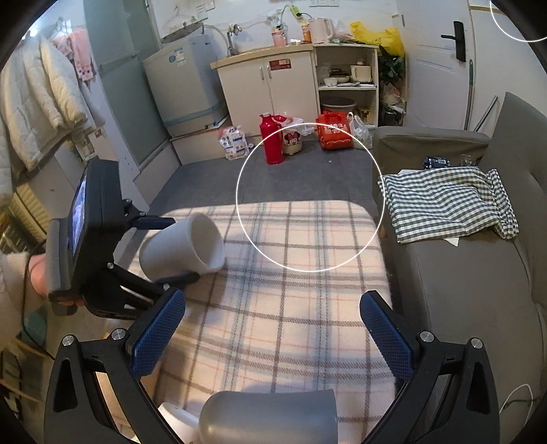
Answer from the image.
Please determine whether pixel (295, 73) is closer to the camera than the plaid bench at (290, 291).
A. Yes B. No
B
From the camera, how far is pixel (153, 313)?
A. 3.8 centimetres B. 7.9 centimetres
B
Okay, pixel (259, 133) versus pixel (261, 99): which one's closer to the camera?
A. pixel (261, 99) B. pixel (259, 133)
A
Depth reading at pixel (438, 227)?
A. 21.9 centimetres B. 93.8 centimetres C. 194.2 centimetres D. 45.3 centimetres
D
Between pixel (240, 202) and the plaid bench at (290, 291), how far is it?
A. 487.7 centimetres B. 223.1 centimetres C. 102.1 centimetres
C
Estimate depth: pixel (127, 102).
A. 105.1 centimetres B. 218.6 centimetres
A
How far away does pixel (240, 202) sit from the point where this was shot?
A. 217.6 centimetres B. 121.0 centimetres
B
